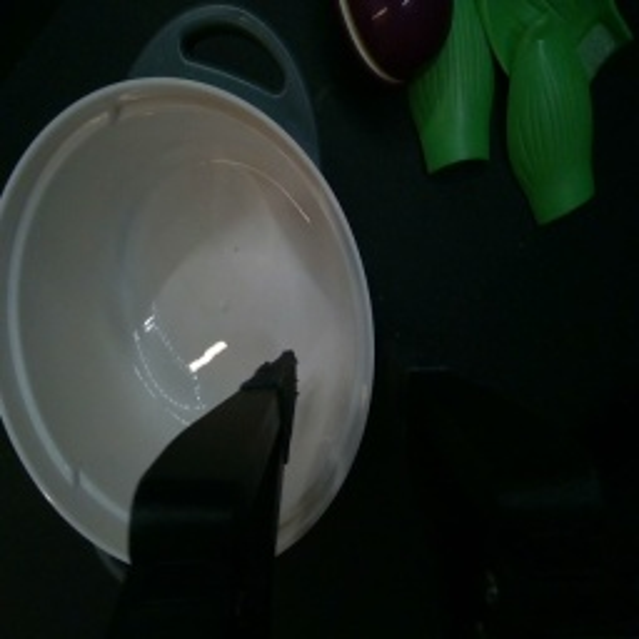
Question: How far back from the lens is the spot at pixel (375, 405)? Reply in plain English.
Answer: 181 mm, roughly.

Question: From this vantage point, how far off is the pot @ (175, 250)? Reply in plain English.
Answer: That's 162 mm.

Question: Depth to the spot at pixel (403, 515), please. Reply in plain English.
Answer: Maybe 189 mm.

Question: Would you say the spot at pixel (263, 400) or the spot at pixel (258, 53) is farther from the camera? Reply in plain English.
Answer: The spot at pixel (258, 53) is further.

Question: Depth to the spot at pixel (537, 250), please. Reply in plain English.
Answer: It's about 168 mm away.

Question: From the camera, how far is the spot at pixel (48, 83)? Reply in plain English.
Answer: 161 mm.

